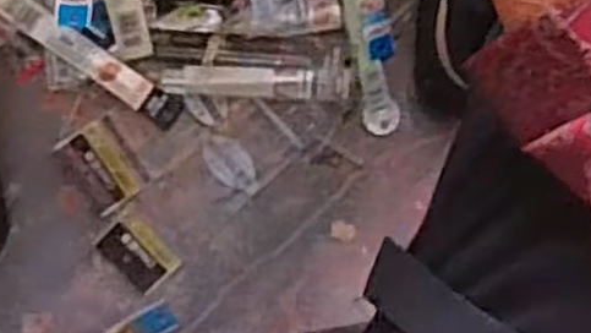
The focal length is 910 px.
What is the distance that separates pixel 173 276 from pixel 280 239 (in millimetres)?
91

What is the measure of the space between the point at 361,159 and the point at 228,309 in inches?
6.32

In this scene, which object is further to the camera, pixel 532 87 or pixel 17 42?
pixel 17 42

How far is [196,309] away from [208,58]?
201 mm

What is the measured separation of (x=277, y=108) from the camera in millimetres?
716

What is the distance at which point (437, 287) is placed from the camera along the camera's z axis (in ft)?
1.17

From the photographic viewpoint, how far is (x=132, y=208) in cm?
71.9

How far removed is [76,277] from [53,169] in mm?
87

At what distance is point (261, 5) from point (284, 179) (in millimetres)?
138

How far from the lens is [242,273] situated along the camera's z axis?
73.5cm

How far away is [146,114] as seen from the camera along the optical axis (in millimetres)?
712

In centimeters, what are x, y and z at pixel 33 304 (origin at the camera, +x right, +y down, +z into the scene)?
(-20.7, 10.9, 71.9)

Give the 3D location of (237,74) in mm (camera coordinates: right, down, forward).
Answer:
(-45, -72, 710)

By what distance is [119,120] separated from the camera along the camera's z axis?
0.71 meters

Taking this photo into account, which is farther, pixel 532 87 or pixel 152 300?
pixel 152 300

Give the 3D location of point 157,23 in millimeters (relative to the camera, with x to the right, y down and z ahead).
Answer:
(-108, -112, 709)

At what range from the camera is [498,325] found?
13.41 inches

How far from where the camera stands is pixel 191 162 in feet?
2.36

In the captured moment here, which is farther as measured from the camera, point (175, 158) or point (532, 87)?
point (175, 158)

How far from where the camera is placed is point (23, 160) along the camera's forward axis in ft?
2.33

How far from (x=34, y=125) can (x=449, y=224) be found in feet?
1.41
